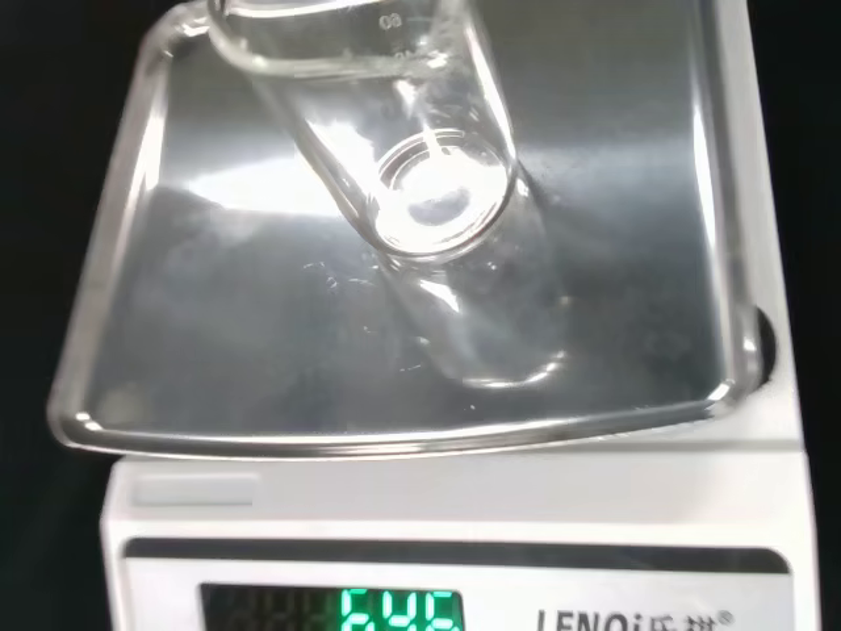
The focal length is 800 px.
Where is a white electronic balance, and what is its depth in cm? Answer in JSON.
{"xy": [298, 322], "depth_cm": 22.3}
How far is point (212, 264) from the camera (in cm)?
24.0
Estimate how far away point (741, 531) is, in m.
0.175
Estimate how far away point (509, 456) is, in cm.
19.2
